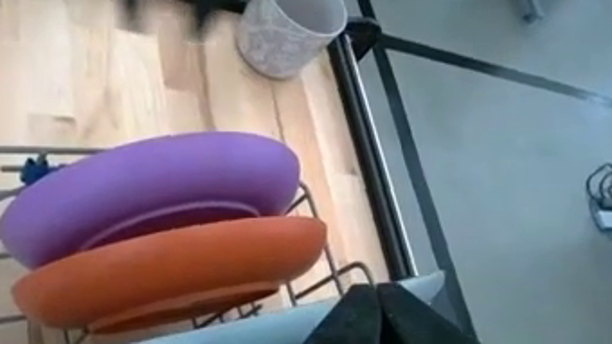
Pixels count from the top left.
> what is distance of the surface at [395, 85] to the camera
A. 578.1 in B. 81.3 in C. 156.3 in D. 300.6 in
B. 81.3 in
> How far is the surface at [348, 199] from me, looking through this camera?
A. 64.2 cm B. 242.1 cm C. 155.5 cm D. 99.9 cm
A. 64.2 cm
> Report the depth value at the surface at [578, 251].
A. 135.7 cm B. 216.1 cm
B. 216.1 cm
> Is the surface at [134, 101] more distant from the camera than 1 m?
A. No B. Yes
A. No
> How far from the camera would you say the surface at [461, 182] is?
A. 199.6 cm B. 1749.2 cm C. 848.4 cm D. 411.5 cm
A. 199.6 cm
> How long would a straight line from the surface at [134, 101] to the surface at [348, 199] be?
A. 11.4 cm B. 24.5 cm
B. 24.5 cm
